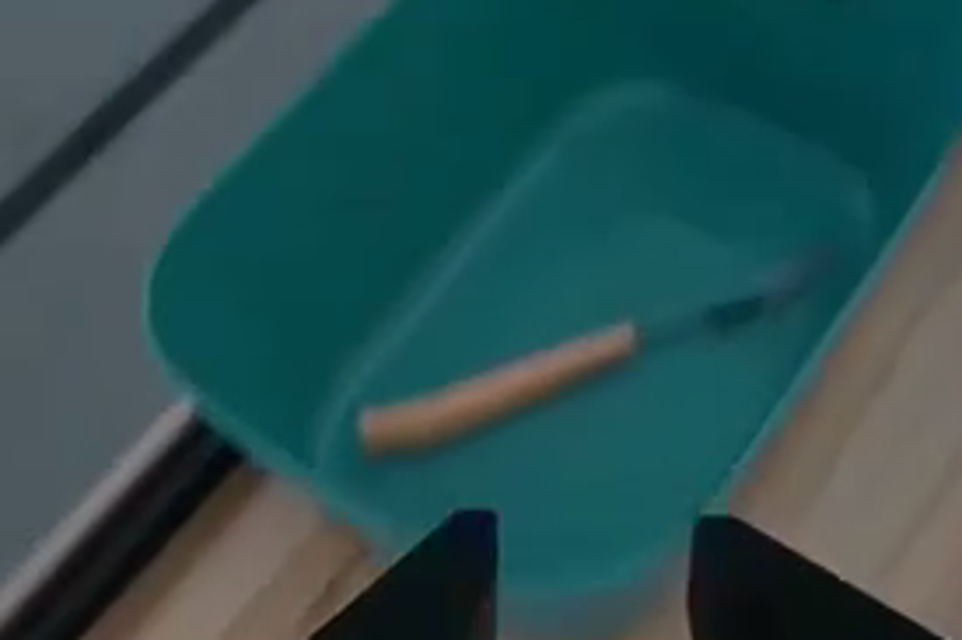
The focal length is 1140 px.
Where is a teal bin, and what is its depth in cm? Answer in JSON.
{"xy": [648, 106], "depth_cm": 50.0}
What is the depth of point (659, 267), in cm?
46.4
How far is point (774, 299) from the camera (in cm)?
45.0
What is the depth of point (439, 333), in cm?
45.6
